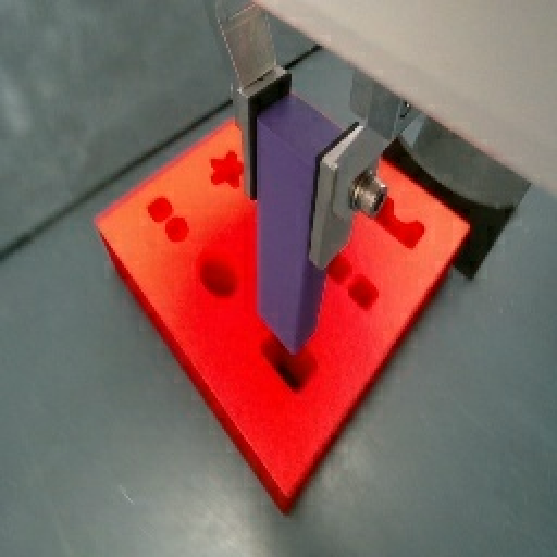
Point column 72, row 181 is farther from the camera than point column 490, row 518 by 13 centimeters.
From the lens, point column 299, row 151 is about 12 centimeters away.
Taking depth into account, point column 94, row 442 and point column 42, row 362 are 8 centimeters apart.
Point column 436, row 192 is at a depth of 31 centimeters.
